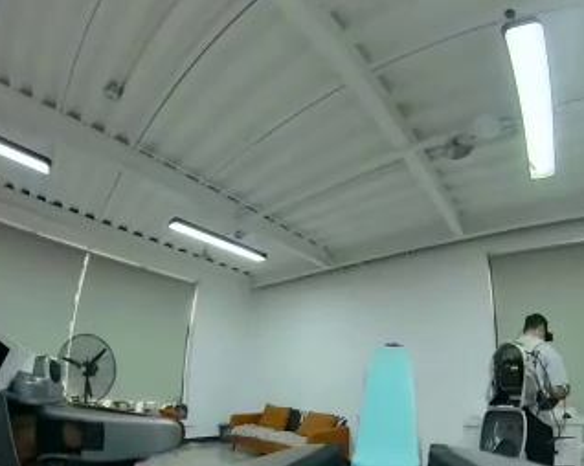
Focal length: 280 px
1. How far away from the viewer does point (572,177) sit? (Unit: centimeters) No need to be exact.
About 173 centimeters.
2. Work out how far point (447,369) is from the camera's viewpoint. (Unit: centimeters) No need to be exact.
About 232 centimeters.
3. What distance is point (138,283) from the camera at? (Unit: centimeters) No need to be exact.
About 429 centimeters.
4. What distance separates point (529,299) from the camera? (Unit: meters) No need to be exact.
About 2.06 meters.
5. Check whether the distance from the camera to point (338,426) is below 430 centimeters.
Yep.
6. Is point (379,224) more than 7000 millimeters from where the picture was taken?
Nope.
